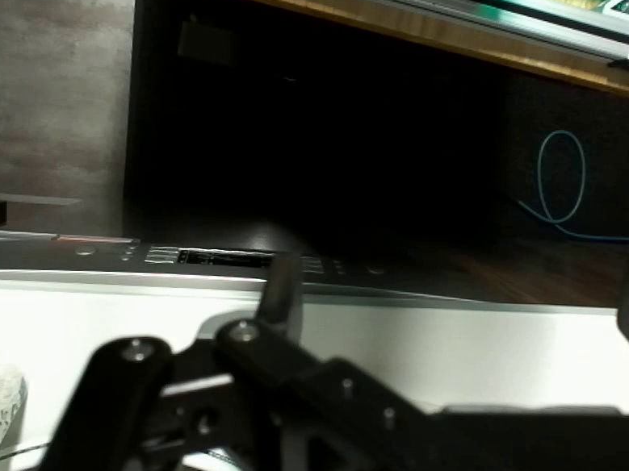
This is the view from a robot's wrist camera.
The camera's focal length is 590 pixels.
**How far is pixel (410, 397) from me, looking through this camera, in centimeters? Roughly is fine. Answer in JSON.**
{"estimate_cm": 63}

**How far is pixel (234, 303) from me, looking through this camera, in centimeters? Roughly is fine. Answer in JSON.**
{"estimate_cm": 56}

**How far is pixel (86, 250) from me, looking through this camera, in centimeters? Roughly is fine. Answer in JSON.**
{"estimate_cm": 66}

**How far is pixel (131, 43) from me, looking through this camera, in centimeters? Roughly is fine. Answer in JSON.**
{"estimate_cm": 146}

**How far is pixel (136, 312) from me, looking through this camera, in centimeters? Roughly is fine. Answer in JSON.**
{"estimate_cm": 54}

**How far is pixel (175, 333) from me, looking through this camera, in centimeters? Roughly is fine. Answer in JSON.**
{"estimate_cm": 55}

